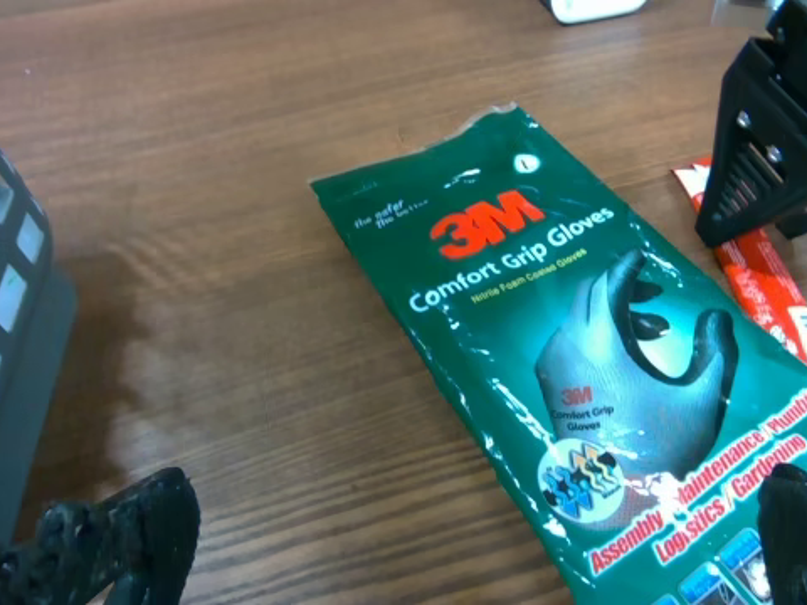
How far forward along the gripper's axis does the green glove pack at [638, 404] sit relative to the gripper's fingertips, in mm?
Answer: approximately 106 mm
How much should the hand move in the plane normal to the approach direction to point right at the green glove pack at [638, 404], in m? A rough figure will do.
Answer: 0.06 m to the right, 0.06 m down
